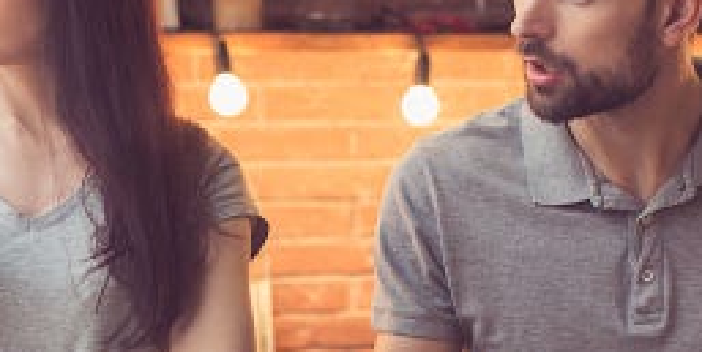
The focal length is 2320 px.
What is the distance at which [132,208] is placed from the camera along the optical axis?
2331mm

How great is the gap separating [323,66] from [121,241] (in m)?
2.11

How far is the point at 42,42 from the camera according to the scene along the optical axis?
7.77 ft

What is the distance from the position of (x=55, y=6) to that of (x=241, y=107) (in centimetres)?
178

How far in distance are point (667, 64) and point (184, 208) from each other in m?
0.56

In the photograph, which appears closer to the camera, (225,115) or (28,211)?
(28,211)

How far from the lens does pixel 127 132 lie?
237 cm

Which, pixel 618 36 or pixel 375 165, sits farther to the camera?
pixel 375 165

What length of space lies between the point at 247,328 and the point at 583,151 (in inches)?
16.5

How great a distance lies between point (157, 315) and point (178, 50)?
1.94 metres

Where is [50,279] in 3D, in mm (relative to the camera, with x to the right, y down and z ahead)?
(-302, 104, 2324)

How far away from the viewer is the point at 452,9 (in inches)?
176

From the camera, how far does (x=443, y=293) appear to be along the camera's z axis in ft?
8.21

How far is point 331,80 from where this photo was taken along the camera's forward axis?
4.40m

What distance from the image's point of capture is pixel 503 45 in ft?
14.0

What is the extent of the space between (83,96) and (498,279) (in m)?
0.48

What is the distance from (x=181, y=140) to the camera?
2.44 m

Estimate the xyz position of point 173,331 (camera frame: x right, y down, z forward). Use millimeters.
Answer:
(-183, 161, 2390)

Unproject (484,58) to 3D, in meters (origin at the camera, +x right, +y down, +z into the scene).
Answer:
(0.26, -0.22, 4.48)

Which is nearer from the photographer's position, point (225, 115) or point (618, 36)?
point (618, 36)

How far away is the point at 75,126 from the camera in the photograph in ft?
7.77
